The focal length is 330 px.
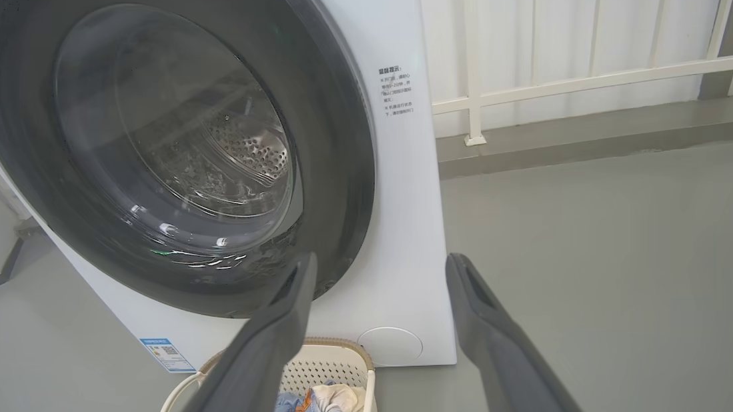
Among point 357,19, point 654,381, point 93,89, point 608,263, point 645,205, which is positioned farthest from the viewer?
point 645,205

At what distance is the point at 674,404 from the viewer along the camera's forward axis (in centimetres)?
41.5

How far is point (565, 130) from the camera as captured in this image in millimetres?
1077

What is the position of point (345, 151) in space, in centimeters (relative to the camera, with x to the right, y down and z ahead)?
(-2.0, -5.0, 30.7)

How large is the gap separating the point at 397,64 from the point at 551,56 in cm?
95.1

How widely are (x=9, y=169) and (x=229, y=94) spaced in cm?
27.8

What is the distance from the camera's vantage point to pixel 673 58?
96.6 centimetres

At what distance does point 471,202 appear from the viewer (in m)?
0.960

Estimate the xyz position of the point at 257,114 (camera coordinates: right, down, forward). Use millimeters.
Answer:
(-128, -107, 386)

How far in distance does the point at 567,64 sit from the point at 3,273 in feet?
7.003

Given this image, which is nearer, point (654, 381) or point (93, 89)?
point (93, 89)

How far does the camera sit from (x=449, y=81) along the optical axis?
3.483ft

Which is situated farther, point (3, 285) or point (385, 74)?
point (3, 285)

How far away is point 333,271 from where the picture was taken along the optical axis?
0.384 meters

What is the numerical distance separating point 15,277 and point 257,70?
1556mm

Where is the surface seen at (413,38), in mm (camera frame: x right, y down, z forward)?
(41, -149, 290)

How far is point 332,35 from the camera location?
262mm

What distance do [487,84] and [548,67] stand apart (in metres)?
0.192

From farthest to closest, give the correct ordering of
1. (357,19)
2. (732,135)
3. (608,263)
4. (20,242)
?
(20,242)
(732,135)
(608,263)
(357,19)

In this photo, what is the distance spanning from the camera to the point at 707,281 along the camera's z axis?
1.832ft

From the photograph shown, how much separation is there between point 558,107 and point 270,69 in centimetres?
114.9

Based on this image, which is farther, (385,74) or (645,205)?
(645,205)

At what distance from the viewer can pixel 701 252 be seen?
0.617 meters
